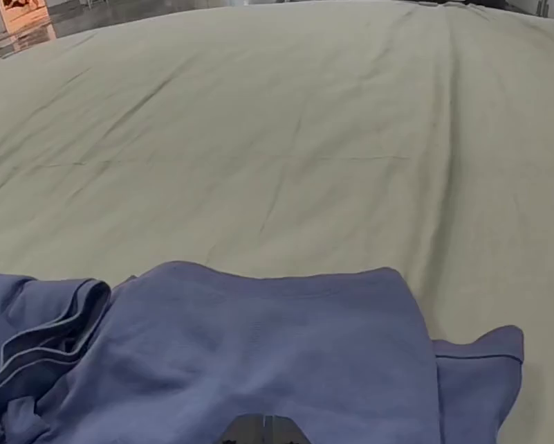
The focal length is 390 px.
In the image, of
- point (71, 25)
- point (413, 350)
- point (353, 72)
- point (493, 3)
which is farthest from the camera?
point (71, 25)

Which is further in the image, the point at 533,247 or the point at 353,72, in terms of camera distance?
the point at 353,72

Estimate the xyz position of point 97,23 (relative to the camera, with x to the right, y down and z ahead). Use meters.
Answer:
(-2.255, -2.593, 4.344)

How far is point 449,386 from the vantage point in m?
0.151

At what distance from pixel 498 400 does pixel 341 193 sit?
0.573 feet

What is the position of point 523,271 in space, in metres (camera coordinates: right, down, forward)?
(0.152, 0.028, 0.211)

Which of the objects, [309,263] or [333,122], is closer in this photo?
[309,263]

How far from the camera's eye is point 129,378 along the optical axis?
162 millimetres

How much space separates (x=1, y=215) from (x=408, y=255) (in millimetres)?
340

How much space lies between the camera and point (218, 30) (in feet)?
2.337

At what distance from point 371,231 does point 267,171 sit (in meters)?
0.101

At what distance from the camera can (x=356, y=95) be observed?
16.02 inches

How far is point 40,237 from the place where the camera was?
272mm

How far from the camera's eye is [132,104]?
0.450m

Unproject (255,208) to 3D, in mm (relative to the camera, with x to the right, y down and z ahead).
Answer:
(-15, -9, 274)

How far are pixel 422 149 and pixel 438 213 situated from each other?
8.5 cm

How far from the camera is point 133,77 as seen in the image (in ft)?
1.764

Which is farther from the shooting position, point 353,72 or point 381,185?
point 353,72

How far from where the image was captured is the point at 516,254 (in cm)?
22.2

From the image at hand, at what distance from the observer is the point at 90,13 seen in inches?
202.05

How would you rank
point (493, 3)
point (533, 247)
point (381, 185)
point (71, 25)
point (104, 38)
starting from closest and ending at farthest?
1. point (533, 247)
2. point (381, 185)
3. point (104, 38)
4. point (493, 3)
5. point (71, 25)

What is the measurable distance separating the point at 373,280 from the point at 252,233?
9.2cm

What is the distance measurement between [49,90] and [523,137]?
2.228 ft
